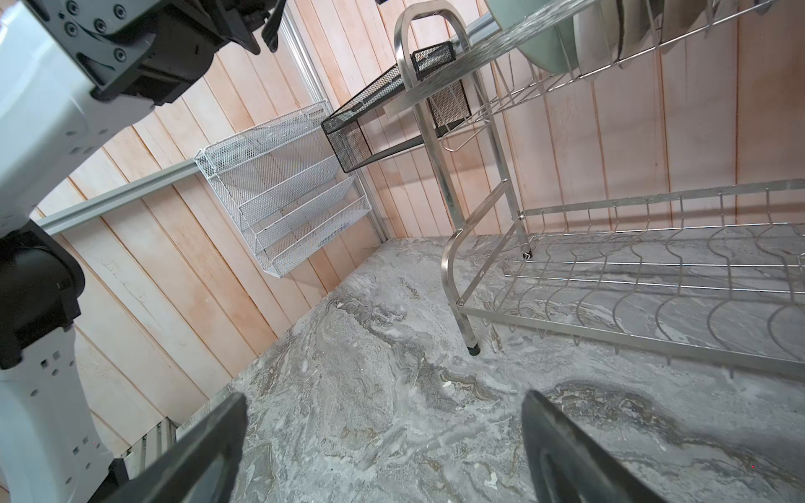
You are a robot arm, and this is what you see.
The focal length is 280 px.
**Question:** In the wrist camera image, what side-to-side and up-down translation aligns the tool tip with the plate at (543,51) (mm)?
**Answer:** 119 millimetres to the right and 118 millimetres up in the gripper's own frame.

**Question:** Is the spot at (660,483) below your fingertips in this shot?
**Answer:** Yes.

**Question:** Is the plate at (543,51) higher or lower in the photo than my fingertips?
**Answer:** In the photo, the plate at (543,51) appears higher than the fingertips.

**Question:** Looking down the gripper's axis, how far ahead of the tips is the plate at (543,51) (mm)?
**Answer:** 195 millimetres along the approach axis.

